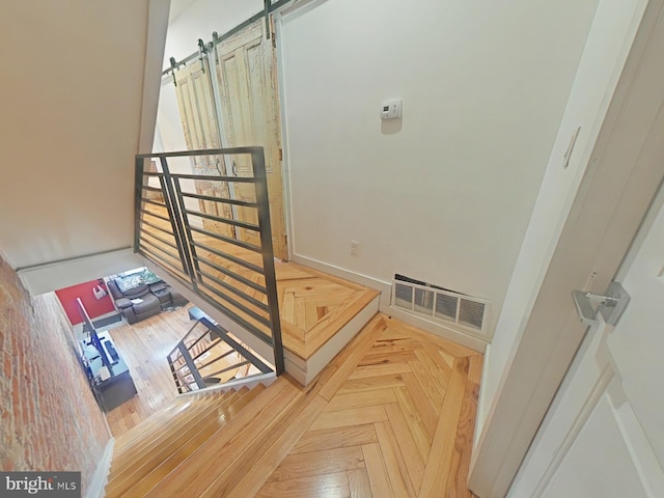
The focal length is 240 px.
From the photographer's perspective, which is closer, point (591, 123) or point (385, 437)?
point (591, 123)

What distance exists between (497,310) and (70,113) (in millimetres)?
2773

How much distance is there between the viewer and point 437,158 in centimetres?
146

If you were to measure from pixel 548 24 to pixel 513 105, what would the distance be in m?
0.30

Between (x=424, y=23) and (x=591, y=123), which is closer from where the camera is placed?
(x=591, y=123)

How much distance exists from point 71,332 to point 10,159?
3.89m

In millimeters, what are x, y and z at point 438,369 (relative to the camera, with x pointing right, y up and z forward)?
(636, -723, 1428)

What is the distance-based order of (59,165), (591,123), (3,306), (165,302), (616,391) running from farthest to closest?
(165,302) → (59,165) → (3,306) → (591,123) → (616,391)

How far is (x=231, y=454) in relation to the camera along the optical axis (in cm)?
104

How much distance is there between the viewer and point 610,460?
419 millimetres

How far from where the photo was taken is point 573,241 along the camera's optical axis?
20.0 inches

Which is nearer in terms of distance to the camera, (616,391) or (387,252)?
(616,391)

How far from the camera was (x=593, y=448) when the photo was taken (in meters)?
0.47

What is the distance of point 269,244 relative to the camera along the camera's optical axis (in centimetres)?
115

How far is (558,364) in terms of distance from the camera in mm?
594

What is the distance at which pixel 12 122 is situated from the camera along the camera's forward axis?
4.14 feet

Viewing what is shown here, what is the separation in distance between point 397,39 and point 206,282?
87.6 inches

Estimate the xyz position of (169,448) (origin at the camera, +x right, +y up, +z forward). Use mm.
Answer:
(-1059, -1302, 1556)

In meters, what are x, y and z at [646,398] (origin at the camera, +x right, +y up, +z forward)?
(0.47, -0.22, 0.35)

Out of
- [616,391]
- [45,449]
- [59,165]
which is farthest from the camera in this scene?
[59,165]

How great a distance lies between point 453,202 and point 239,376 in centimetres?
394

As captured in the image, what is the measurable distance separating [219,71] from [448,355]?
3.33 m

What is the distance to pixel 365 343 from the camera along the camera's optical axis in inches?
64.4
